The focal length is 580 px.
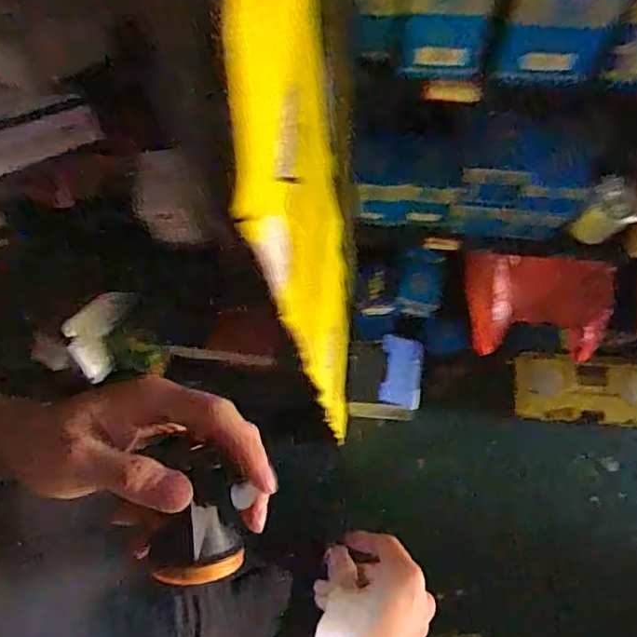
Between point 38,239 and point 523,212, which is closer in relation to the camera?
point 38,239

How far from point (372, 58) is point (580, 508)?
1534 millimetres

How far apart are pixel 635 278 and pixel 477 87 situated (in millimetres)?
785

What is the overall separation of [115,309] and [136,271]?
0.058 m

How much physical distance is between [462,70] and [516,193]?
0.955 ft

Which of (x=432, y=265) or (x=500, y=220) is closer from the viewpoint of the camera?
(x=500, y=220)

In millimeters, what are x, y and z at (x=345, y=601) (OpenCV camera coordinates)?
(21, 215, 426)

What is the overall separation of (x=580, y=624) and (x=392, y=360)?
94.2cm

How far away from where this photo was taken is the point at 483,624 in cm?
161.9

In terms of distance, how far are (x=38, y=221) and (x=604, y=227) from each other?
2.507ft

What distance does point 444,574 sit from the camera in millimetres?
1717

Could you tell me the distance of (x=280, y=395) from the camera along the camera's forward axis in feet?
3.230

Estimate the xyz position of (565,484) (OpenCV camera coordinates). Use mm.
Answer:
(755, 507, 1694)

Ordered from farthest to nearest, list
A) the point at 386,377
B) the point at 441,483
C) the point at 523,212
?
1. the point at 441,483
2. the point at 386,377
3. the point at 523,212

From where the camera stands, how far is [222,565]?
12.25 inches

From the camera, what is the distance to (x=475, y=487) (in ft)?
5.904

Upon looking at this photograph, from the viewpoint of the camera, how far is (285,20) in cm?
40.6

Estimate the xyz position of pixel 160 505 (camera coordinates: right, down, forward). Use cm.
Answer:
(-8.0, 9.5, 29.4)

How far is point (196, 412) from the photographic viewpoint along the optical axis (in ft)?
1.028

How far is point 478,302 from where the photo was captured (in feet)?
4.159

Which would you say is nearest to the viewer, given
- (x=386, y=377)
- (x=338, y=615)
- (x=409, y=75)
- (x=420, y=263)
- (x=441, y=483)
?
(x=338, y=615)

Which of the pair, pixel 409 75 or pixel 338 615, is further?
pixel 409 75

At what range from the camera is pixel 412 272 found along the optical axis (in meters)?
1.213
